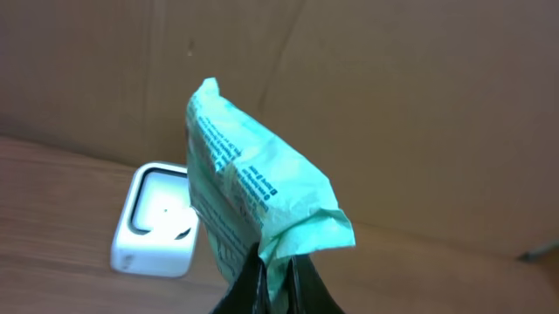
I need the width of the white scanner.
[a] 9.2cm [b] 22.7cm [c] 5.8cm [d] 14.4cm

a

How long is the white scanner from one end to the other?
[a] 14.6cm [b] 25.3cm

a

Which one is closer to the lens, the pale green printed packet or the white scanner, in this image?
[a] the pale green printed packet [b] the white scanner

a

